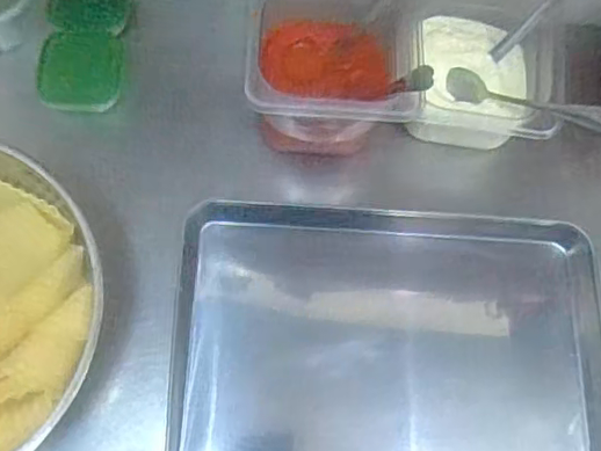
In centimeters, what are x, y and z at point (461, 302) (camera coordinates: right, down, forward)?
(17.7, 8.4, 73.5)

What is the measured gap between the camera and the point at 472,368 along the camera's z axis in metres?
0.728

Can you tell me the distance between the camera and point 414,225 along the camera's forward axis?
0.746m

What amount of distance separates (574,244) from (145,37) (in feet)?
1.805

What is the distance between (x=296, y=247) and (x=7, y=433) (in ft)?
1.226

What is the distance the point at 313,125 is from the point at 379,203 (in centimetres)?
18.4

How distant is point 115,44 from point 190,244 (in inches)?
9.75

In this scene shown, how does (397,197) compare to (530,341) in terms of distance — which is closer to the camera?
(530,341)

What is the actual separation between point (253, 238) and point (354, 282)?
0.130 metres

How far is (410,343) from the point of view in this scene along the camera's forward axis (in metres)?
0.766

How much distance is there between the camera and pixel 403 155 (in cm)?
74.7

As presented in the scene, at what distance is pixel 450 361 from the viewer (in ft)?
2.430

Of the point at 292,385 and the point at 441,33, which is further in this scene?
the point at 292,385

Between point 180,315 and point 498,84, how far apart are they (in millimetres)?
399

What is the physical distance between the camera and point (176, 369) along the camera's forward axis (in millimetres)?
599

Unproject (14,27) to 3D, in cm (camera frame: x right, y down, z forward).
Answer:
(-31.1, -21.6, 70.5)

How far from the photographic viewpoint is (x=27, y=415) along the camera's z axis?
53.6cm

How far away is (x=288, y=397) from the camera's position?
2.677 ft

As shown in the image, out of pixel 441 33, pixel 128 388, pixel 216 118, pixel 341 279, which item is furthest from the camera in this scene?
pixel 216 118

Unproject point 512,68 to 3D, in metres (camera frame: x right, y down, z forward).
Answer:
(0.220, -0.163, 0.693)

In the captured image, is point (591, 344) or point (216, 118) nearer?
point (591, 344)

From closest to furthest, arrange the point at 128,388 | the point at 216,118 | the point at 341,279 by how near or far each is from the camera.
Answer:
the point at 128,388
the point at 341,279
the point at 216,118

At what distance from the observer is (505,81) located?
69.1cm
